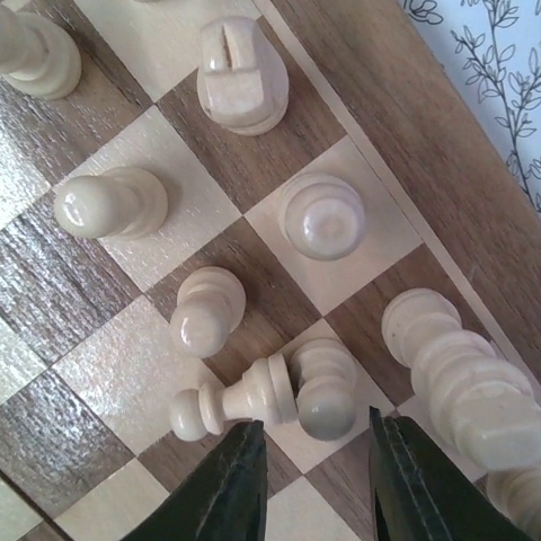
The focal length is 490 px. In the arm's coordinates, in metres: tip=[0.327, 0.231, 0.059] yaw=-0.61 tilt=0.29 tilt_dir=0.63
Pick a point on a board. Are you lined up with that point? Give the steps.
Board: pixel (12, 374)
Where the gripper would land: (328, 445)
Gap right in the image ≈ -0.073 m
Gap up in the image ≈ 0.007 m
Image right, in the arm's axes = (cos(yaw), sin(yaw)) = (cos(-0.61), sin(-0.61)) = (0.820, -0.573)
Image up, in the arm's axes = (-sin(yaw), cos(yaw)) = (0.573, 0.820)
Move = gap right · image right + gap up · image up = -0.073 · (0.820, -0.573) + 0.007 · (0.573, 0.820) = (-0.056, 0.048) m
Target = tip + move = (0.327, 0.231) + (-0.056, 0.048) = (0.271, 0.279) m
Length of the move = √((-0.056)² + 0.048²) = 0.074 m
Lined up (within 0.02 m)? 0.074 ≥ 0.02, so no
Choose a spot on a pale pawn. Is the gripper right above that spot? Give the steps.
Pale pawn: pixel (258, 397)
Where the gripper would land: (328, 445)
Gap right in the image ≈ -0.014 m
Gap up in the image ≈ 0.005 m
Image right, in the arm's axes = (cos(yaw), sin(yaw)) = (cos(-0.61), sin(-0.61)) = (0.820, -0.573)
Image up, in the arm's axes = (-sin(yaw), cos(yaw)) = (0.573, 0.820)
Move = gap right · image right + gap up · image up = -0.014 · (0.820, -0.573) + 0.005 · (0.573, 0.820) = (-0.009, 0.012) m
Target = tip + move = (0.327, 0.231) + (-0.009, 0.012) = (0.318, 0.243) m
Length of the move = √((-0.009)² + 0.012²) = 0.015 m
Lined up (within 0.02 m)? 0.015 < 0.02, so yes
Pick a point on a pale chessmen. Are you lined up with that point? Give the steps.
Pale chessmen: pixel (9, 42)
Where the gripper would land: (328, 445)
Gap right in the image ≈ -0.053 m
Gap up in the image ≈ 0.075 m
Image right, in the arm's axes = (cos(yaw), sin(yaw)) = (cos(-0.61), sin(-0.61)) = (0.820, -0.573)
Image up, in the arm's axes = (-sin(yaw), cos(yaw)) = (0.573, 0.820)
Move = gap right · image right + gap up · image up = -0.053 · (0.820, -0.573) + 0.075 · (0.573, 0.820) = (0.000, 0.092) m
Target = tip + move = (0.327, 0.231) + (0.000, 0.092) = (0.327, 0.323) m
Length of the move = √(0.000² + 0.092²) = 0.092 m
Lined up (within 0.02 m)? 0.092 ≥ 0.02, so no
